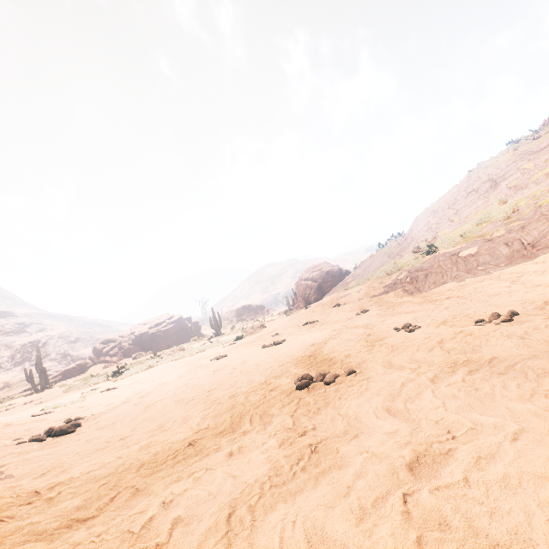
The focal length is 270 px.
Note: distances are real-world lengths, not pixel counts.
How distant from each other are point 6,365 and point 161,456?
72.2 metres

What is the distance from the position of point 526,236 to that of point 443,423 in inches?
366

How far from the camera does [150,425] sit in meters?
3.84

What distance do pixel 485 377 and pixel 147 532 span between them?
2.71 meters

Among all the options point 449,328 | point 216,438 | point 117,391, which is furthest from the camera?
point 117,391

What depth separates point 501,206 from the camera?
10859 millimetres

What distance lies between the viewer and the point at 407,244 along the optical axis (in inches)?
607

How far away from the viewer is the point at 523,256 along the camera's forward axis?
310 inches

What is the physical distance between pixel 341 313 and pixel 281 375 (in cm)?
626

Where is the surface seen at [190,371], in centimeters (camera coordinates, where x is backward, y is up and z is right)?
(-826, -293, -254)

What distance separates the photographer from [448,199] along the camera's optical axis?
47.8 ft

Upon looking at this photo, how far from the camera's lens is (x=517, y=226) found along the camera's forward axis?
8.76 metres

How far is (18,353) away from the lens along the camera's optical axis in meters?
54.7

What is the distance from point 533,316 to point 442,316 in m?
1.91

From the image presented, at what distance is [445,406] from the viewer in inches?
84.0

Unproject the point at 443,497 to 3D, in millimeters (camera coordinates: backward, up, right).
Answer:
(-1213, -987, 749)

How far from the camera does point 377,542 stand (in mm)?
1040

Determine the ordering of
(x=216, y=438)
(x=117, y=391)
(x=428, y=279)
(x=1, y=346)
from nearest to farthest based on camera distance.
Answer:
(x=216, y=438) → (x=117, y=391) → (x=428, y=279) → (x=1, y=346)

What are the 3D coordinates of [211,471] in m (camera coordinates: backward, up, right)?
(-2.03, -1.46, -0.47)

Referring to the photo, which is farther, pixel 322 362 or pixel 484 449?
pixel 322 362

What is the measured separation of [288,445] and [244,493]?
0.59 metres

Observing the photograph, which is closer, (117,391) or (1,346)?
(117,391)
